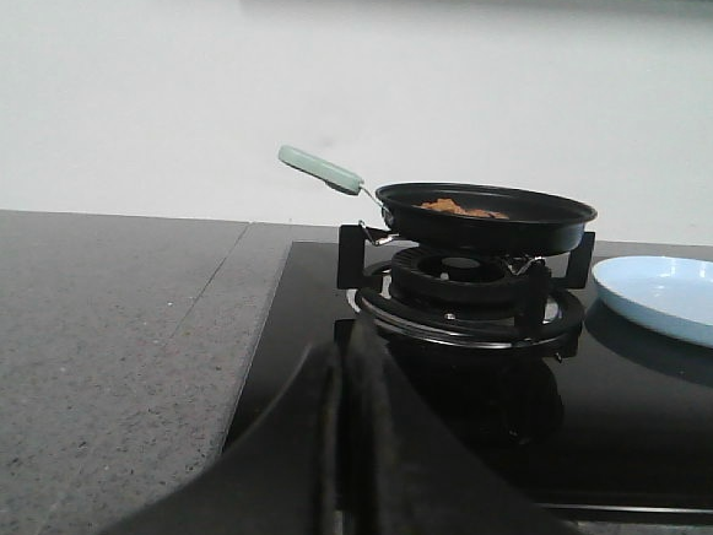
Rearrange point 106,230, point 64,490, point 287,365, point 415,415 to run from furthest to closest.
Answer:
point 106,230 → point 287,365 → point 64,490 → point 415,415

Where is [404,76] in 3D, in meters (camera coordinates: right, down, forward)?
(0.056, -0.223, 0.698)

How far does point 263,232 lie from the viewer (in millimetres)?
703

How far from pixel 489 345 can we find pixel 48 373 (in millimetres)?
272

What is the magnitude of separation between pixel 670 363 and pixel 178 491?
40.7 centimetres

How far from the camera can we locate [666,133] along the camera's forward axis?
2.374ft

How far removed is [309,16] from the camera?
0.676 meters

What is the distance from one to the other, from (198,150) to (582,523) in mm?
598

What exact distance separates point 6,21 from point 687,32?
77.1 cm

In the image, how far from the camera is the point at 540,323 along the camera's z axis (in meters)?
0.405

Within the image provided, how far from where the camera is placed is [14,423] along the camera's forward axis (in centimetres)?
30.5

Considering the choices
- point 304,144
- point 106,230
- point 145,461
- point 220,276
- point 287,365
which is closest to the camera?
point 145,461

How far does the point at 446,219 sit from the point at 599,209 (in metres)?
0.436

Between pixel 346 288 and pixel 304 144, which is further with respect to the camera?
pixel 304 144

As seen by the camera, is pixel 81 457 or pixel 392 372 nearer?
pixel 392 372

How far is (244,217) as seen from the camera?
2.460 feet

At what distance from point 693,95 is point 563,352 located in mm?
471

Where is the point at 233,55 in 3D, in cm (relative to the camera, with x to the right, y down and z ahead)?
(-14.1, -24.4, 68.8)

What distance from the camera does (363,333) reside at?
0.125 metres

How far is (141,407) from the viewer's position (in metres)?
0.324

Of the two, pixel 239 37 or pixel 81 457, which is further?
pixel 239 37

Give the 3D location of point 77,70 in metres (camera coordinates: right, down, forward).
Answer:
(-0.320, -0.227, 0.689)

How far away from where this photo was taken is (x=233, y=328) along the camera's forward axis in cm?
43.0
